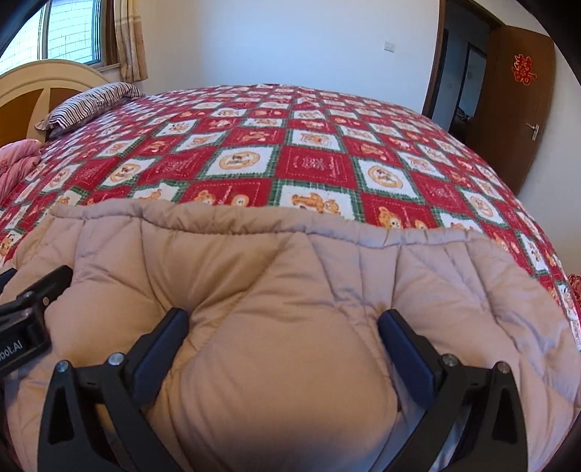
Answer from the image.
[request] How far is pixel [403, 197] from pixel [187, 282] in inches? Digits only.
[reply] 9.7
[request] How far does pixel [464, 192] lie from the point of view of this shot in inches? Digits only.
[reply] 11.7
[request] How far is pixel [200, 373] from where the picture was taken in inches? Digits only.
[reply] 2.8
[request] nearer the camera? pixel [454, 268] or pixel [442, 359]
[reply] pixel [442, 359]
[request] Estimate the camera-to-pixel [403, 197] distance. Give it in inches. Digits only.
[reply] 9.8
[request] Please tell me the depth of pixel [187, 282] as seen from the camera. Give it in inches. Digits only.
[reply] 4.3
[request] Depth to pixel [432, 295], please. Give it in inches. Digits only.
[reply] 4.2
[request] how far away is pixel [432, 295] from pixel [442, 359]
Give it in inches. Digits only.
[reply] 2.0
